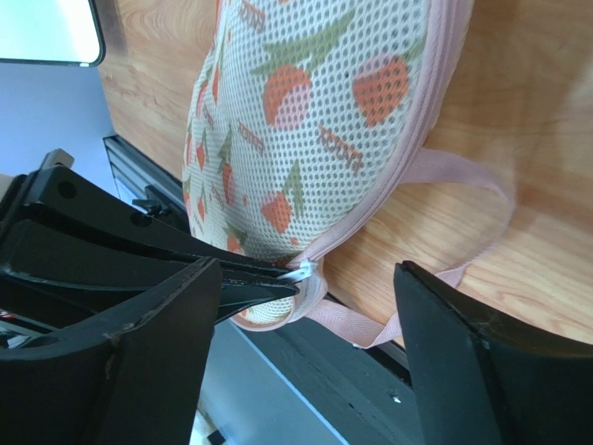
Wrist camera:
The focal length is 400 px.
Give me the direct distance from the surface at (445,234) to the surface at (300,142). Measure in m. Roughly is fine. Roughly 0.09 m.
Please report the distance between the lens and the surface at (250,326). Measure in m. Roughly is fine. Estimated at 0.25 m.
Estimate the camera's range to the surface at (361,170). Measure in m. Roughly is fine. Depth: 0.14 m.
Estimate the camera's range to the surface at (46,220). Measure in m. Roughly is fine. About 0.17 m.
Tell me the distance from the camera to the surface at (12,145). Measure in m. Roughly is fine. Looks like 0.63 m.
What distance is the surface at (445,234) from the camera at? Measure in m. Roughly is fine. The camera is 0.19 m from the surface at (445,234).
